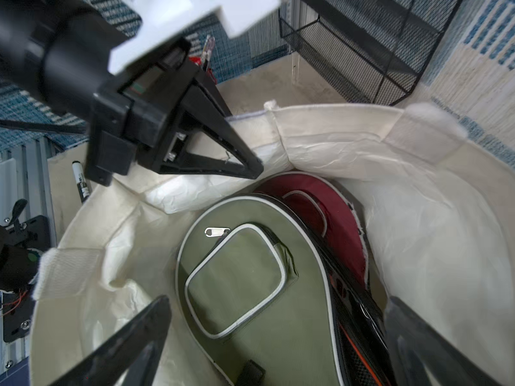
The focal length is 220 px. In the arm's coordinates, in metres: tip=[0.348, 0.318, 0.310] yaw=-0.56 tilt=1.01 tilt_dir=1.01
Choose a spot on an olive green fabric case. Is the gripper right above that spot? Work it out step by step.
Olive green fabric case: at (239, 284)
Spot straight below the gripper: (279, 326)
Error right in the picture: about -0.049 m
Error up in the picture: about 0.040 m
Picture right, in the arm's axes = (cos(yaw), sin(yaw)) = (cos(-0.56), sin(-0.56)) = (0.847, -0.531)
Picture up, in the arm's axes = (-sin(yaw), cos(yaw)) = (0.531, 0.847)
Move = error right * picture right + error up * picture up = -0.049 * (0.847, -0.531) + 0.040 * (0.531, 0.847) = (-0.020, 0.060) m
New position = tip + move = (0.348, 0.318) + (-0.020, 0.060) = (0.328, 0.378) m
Distance to move = sqrt((-0.020)^2 + 0.060^2) = 0.063 m
Lined up (within 0.02 m)? 0.063 >= 0.02, so no
